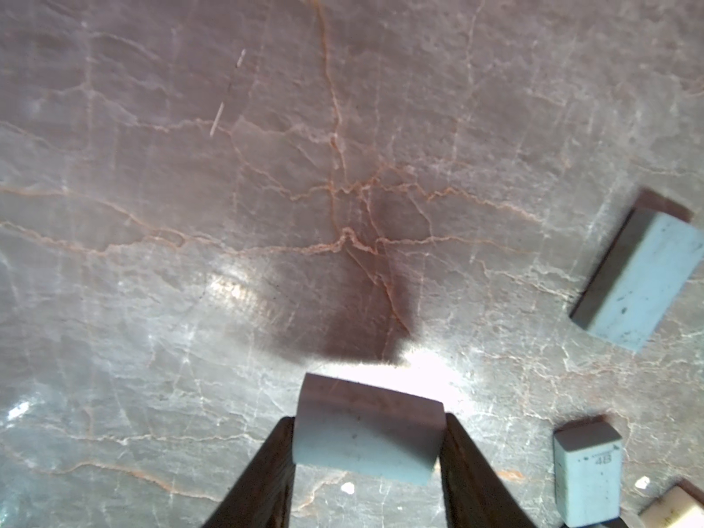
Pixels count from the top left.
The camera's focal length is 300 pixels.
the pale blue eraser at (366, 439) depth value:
8.7 centimetres
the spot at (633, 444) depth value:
13.1 centimetres
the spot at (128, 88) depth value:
9.0 centimetres
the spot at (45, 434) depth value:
12.6 centimetres
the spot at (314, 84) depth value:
8.9 centimetres
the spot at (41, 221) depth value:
10.1 centimetres
